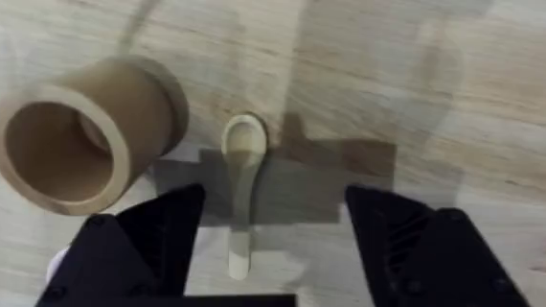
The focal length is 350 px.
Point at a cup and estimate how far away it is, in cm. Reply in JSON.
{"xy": [75, 134], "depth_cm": 17.9}
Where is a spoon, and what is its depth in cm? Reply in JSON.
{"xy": [241, 177], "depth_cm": 20.4}
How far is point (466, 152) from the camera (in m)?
0.195
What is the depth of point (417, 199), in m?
0.208
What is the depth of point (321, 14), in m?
0.170
